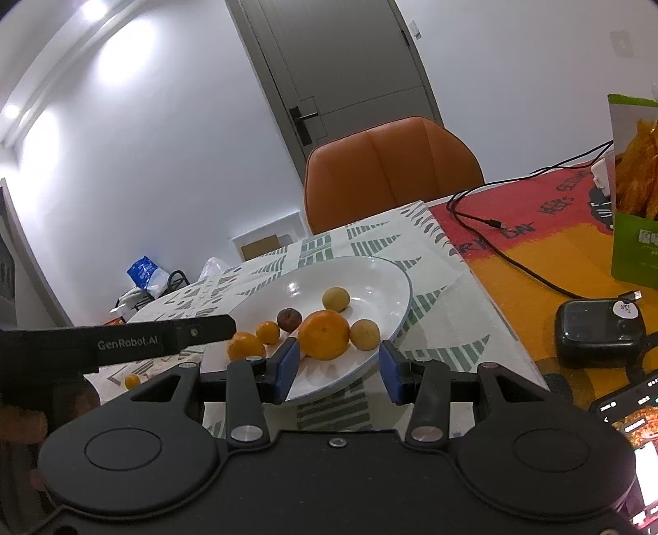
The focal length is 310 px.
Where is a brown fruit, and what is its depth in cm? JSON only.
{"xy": [290, 319], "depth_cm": 30.6}
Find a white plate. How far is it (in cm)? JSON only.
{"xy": [370, 274], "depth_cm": 31.3}
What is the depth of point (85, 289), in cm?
197.6
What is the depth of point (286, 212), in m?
1.78
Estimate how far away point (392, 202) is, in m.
0.81
